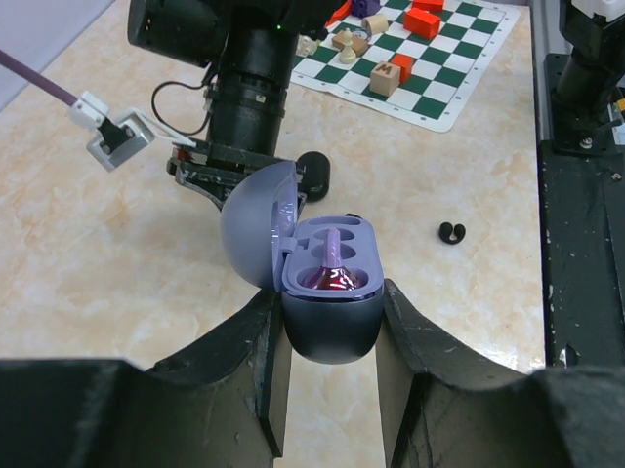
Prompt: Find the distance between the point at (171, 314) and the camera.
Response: roughly 0.403m

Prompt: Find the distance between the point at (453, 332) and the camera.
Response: roughly 0.374m

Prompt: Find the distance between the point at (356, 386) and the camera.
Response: roughly 0.354m

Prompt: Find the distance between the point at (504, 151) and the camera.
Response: roughly 0.495m

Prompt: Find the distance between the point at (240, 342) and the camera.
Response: roughly 0.088m

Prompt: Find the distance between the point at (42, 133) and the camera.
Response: roughly 0.565m

